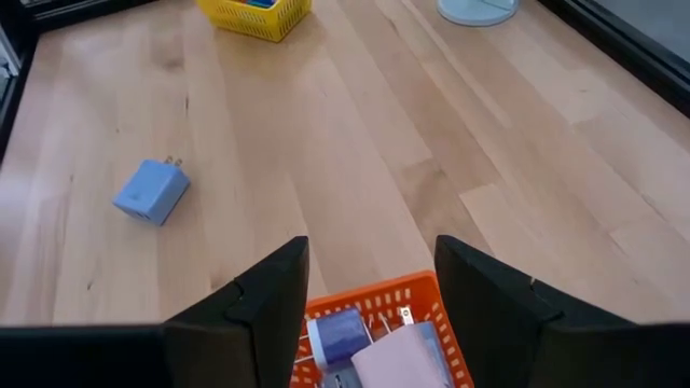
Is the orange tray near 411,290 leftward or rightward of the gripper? With respect to the fingers, the orange tray near 411,290 is located on the right.
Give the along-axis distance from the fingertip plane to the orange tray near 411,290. The forward distance from the fingertips along the approach axis to the orange tray near 411,290 is 10.1 cm.
